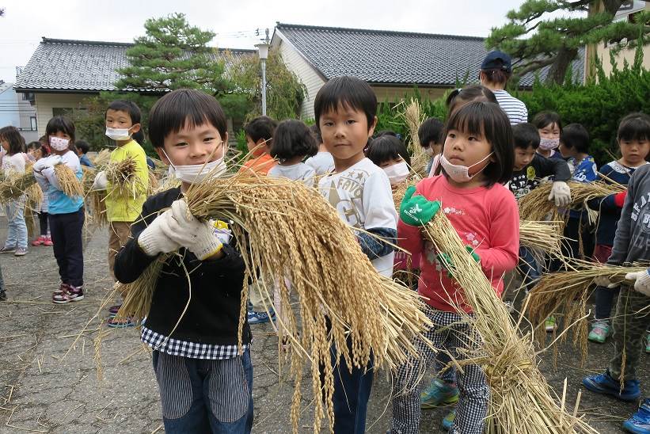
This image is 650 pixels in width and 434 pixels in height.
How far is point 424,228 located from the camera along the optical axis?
1.91 metres

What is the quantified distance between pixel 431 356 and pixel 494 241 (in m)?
0.55

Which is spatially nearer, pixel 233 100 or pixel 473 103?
pixel 473 103

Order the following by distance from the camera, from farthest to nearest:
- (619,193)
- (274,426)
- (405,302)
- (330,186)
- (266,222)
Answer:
(619,193) > (274,426) > (330,186) > (405,302) > (266,222)

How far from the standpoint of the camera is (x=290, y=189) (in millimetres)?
1310

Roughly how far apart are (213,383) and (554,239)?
1816mm

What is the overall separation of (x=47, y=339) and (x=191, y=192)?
3.08m

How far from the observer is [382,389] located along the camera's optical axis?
286 cm

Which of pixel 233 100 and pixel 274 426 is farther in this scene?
pixel 233 100

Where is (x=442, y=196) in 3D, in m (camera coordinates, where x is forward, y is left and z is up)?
(2.10, -0.51, 0.09)

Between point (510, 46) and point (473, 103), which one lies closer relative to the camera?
point (473, 103)

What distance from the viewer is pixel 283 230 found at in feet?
4.07

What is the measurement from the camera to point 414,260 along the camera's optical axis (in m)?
2.33

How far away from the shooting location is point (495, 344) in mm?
1790

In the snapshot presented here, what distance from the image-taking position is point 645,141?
3232mm

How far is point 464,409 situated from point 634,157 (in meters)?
2.44

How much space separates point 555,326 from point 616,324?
39 cm

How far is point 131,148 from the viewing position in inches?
146

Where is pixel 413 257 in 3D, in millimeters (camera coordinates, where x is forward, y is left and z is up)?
(2291, -422, -194)

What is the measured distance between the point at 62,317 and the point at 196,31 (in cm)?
1673

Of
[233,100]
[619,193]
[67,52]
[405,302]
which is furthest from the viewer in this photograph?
[67,52]

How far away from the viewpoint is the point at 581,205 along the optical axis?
3.54 m

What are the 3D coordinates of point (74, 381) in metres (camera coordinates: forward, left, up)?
(3.01, 1.57, -1.03)
